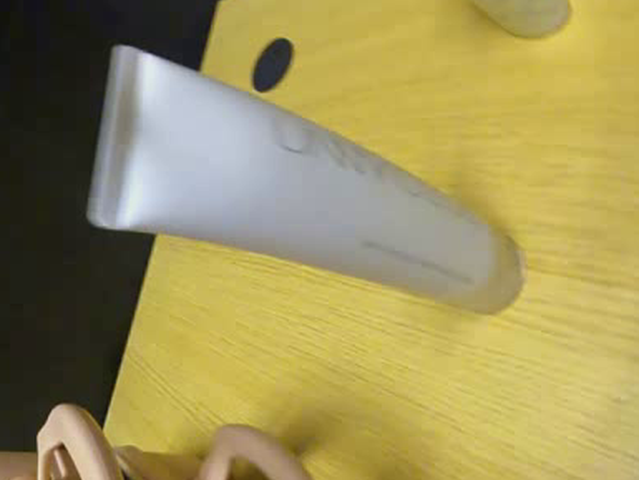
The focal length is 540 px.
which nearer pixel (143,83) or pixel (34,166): Pixel (143,83).
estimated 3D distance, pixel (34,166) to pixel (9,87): 85 mm.
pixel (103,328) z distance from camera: 429 mm.
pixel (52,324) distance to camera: 397 mm.
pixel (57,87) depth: 399 mm.
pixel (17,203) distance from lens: 378 mm.
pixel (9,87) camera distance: 373 mm.
